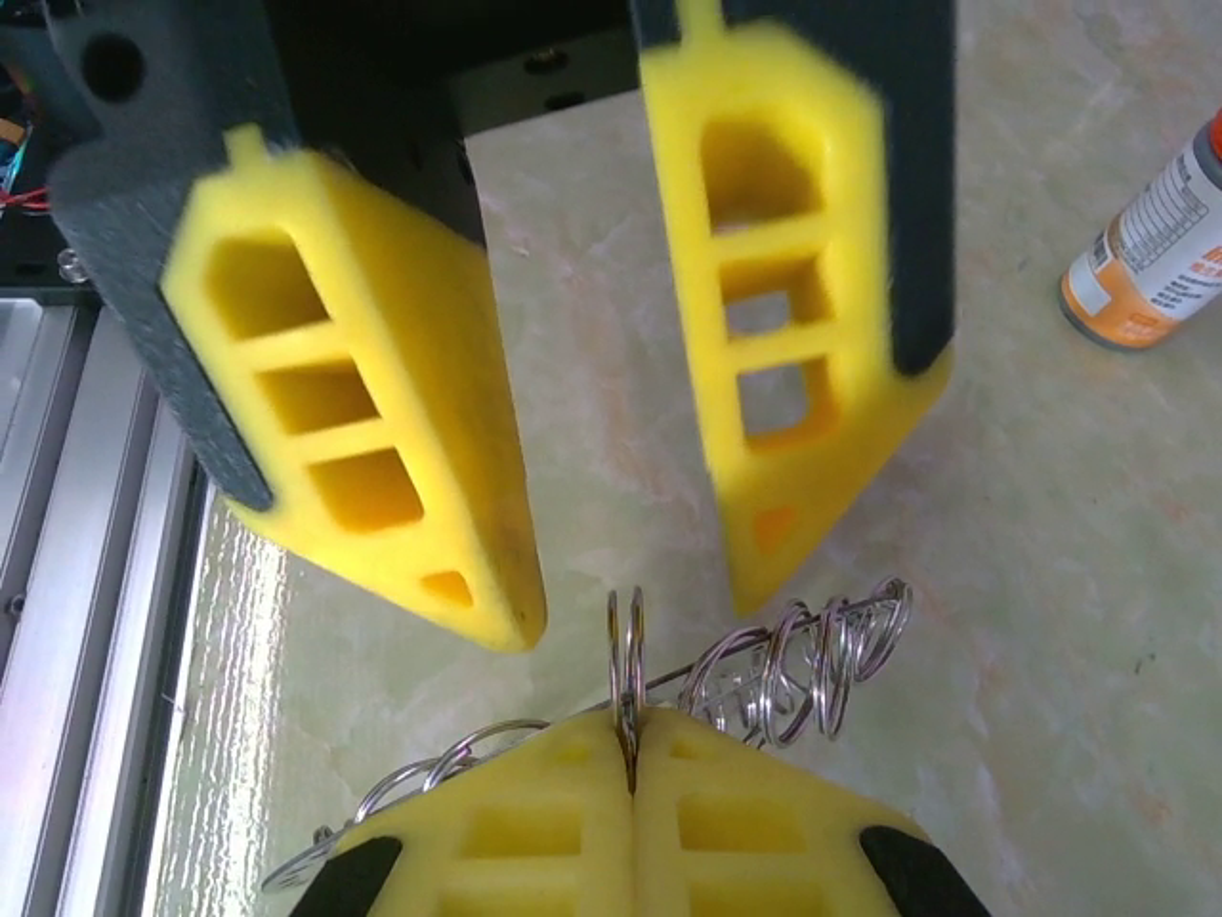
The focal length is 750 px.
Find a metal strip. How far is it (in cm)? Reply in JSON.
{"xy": [58, 660], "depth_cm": 23.4}
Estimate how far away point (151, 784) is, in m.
0.221
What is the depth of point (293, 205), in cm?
6.8
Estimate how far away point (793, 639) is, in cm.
25.5
